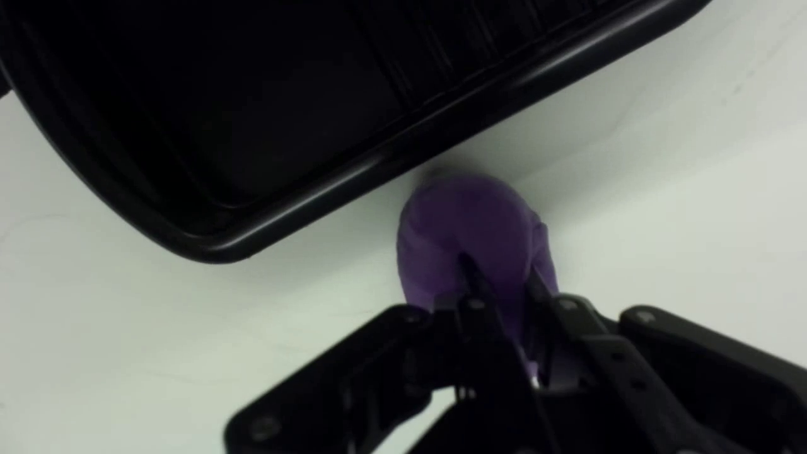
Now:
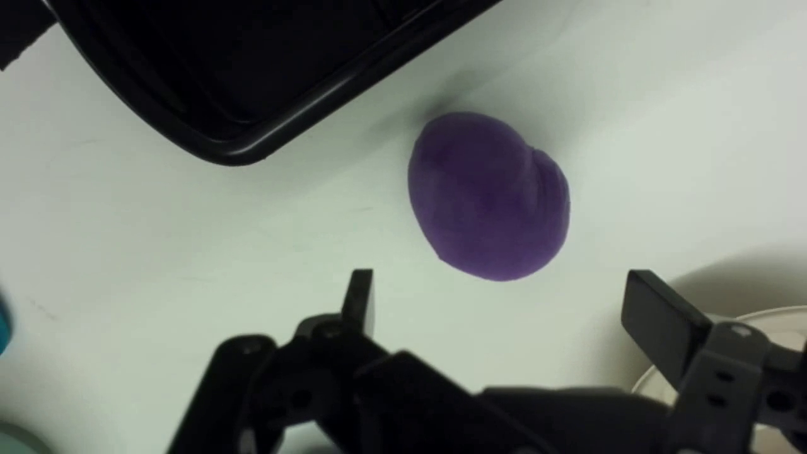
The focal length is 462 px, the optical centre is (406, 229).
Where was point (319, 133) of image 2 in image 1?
[317, 224]
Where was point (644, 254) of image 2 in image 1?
hidden
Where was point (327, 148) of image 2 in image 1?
[325, 241]
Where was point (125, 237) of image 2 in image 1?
[87, 323]
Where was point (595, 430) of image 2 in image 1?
on the gripper
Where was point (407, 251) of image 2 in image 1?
hidden
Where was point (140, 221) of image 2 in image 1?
[104, 307]
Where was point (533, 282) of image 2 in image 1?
hidden
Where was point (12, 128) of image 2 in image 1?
out of view
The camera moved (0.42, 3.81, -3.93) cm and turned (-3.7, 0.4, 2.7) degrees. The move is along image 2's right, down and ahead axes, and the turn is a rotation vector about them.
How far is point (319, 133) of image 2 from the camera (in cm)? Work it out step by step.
In image 1: (317, 224)
Lens distortion: small
With the camera's turn undone = (317, 224) rotated by (3.7, -0.4, -2.7) degrees = (313, 198)
Disparity in y = 198 − 133 = 65 px
Pixels from centre = 198 − 229 = -31 px
Depth = (focal length × move down − pixels from centre × move ahead) / disparity = (462 × 3.81 − (-31) × (-3.93)) / 65 = (1760.22 − 121.83) / 65 = 1638.39 / 65 = 25.2 cm
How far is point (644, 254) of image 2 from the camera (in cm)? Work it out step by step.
In image 1: hidden, so can't triangulate
Depth by eye ≈ 26.1 cm
